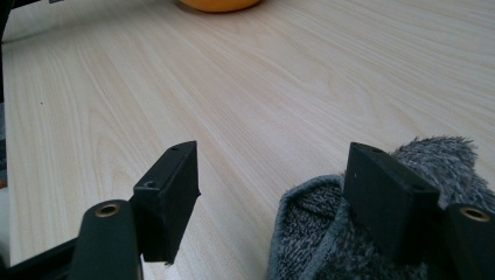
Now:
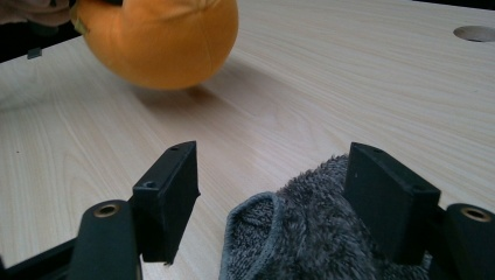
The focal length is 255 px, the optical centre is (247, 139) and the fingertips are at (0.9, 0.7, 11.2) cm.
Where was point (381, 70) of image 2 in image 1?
[459, 36]
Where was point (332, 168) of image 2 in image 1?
[419, 153]
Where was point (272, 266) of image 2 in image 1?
[335, 264]
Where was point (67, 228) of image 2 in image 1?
[94, 191]
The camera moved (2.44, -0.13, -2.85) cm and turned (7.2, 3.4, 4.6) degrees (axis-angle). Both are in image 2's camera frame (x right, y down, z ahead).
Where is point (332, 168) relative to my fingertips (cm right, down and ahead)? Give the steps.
In image 1: (419, 153)
Lens distortion: small
With the camera's turn undone = (419, 153) rotated by (-7.2, -3.4, -4.6) degrees = (401, 171)
Shift in x = 401 - 332 = 69 px
Pixels from centre = 401 - 247 = 154 px
Depth = (focal length * move right - pixels from centre * move ahead) / shift = (255 * 2.44 - 154 * (-2.85)) / 69 = (622.2 - (-438.9)) / 69 = 1061.1 / 69 = 15.4 cm
Right of the camera = (x - centre x) * depth / focal length = (332 - 247) * 15.4 / 255 = 5.1 cm
Down from the camera = (y - centre y) * depth / focal length = (168 - 139) * 15.4 / 255 = 1.8 cm
From the fingertips = (right, down, depth) - fingertips = (5.1, 1.8, 15.4) - (0.9, 0.7, 11.2) = (4.2, 1.1, 4.2) cm
If I closed now, would that point be between the fingertips? no
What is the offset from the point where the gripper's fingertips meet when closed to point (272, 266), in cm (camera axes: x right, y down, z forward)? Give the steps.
In image 1: (335, 264)
Lens distortion: small
With the camera's turn undone = (335, 264) rotated by (-7.2, -3.4, -4.6) degrees = (335, 296)
Shift in x = 335 - 272 = 63 px
Pixels from centre = 335 - 247 = 88 px
Depth = (focal length * move right - pixels from centre * move ahead) / shift = (255 * 2.44 - 88 * (-2.85)) / 63 = (622.2 - (-250.8)) / 63 = 873 / 63 = 13.9 cm
Right of the camera = (x - centre x) * depth / focal length = (272 - 247) * 13.9 / 255 = 1.4 cm
Down from the camera = (y - centre y) * depth / focal length = (266 - 139) * 13.9 / 255 = 6.9 cm
From the fingertips = (right, down, depth) - fingertips = (1.4, 6.9, 13.9) - (0.9, 0.7, 11.2) = (0.5, 6.2, 2.7) cm
If I closed now, would that point be between the fingertips? no
